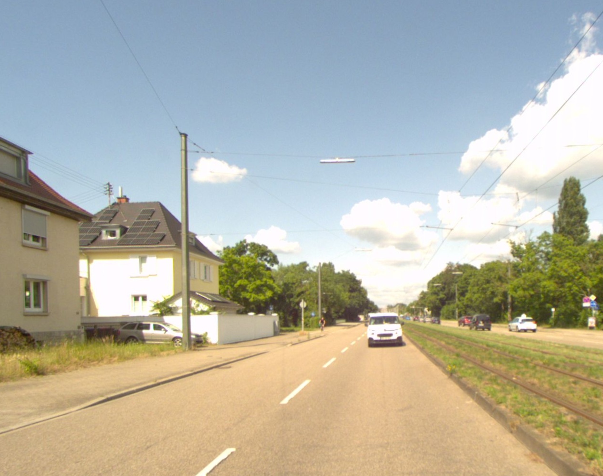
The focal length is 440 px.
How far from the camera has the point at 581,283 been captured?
40249mm

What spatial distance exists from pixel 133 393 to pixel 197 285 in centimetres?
2792

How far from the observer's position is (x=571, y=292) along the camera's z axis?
154 feet

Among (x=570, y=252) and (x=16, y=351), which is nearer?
(x=16, y=351)

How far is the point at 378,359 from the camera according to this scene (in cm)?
1569

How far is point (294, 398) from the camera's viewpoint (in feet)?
29.2

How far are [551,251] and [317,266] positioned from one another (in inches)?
1470

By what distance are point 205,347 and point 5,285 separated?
9.63 meters

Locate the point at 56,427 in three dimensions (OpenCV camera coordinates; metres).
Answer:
(-4.11, 3.29, 7.78)

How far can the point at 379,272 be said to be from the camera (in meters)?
70.4

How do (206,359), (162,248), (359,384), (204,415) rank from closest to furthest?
(204,415) < (359,384) < (206,359) < (162,248)

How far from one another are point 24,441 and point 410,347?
17008mm

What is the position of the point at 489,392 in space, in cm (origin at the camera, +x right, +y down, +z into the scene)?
(336, 270, 693)

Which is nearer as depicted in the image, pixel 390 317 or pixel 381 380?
pixel 381 380

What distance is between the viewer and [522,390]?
718 centimetres

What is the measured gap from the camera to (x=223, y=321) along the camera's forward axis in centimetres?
2809

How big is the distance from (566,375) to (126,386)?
435 inches

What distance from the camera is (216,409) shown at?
832 centimetres

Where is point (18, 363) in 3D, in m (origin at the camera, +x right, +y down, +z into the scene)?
(-7.73, 3.65, 13.23)

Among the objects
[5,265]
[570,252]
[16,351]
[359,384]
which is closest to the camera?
[359,384]

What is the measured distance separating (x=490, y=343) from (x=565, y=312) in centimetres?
3665

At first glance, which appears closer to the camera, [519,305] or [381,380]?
[381,380]

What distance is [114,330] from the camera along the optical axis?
27.6m
